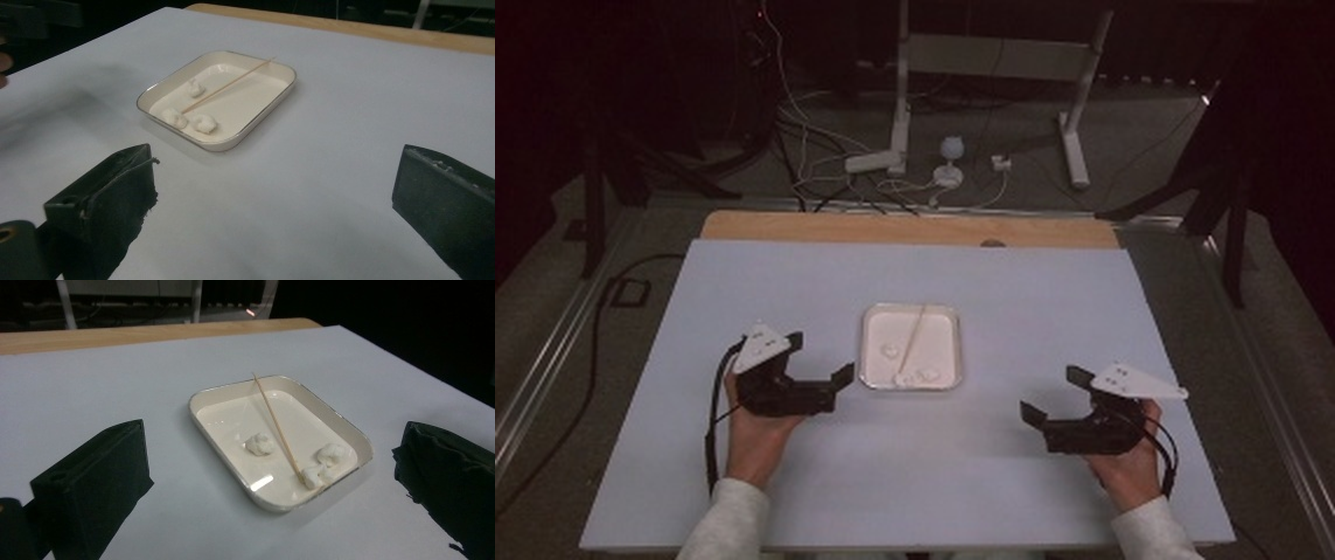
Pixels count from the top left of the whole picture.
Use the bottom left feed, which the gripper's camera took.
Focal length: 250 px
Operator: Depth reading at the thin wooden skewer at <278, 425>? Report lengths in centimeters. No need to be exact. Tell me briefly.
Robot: It's about 27 cm away.
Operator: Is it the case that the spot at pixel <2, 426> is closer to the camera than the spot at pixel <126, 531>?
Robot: no
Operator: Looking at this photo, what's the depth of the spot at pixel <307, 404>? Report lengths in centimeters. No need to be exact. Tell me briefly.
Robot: I'd say 31 cm.
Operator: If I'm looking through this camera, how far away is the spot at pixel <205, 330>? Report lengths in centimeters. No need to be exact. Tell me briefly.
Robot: It's roughly 47 cm from the lens.
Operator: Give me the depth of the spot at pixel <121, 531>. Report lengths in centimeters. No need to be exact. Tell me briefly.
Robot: That's 16 cm.
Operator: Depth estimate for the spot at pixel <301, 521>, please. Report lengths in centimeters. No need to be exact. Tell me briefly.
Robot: It's 20 cm away.
